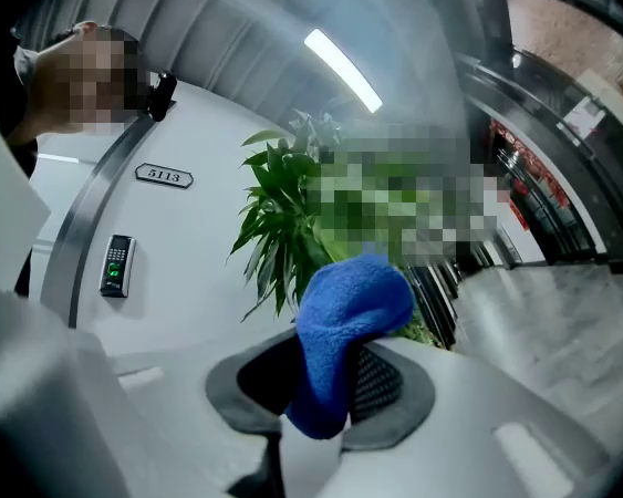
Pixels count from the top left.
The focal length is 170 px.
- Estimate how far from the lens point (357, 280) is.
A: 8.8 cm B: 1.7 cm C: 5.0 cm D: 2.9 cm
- A: 8.8 cm
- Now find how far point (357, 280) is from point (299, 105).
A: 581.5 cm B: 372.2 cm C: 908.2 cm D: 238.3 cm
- D: 238.3 cm
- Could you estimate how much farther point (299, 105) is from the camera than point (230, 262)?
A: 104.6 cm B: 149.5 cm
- A: 104.6 cm
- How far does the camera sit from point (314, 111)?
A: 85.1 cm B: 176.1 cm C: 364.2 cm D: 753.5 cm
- B: 176.1 cm
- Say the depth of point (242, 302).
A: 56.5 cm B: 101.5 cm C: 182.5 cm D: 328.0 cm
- A: 56.5 cm
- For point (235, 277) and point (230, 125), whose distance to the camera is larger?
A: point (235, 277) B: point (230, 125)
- B: point (230, 125)
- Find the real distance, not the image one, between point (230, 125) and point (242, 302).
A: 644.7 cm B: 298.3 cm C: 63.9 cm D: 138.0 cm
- D: 138.0 cm
